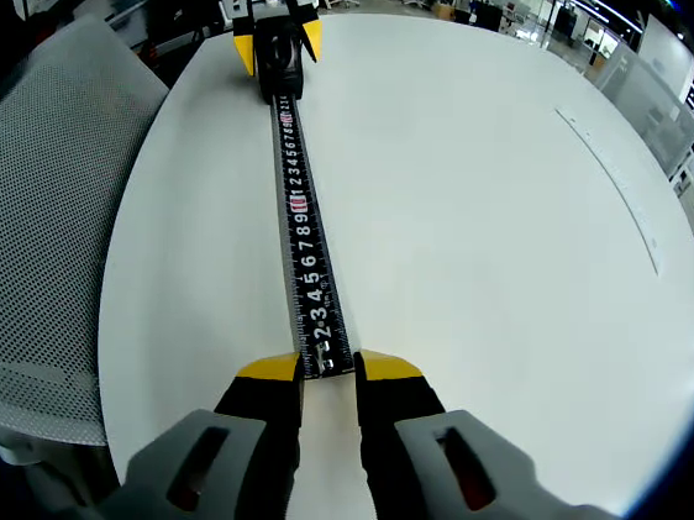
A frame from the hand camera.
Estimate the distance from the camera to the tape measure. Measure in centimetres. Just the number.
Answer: 11.7
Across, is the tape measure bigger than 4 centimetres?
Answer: no
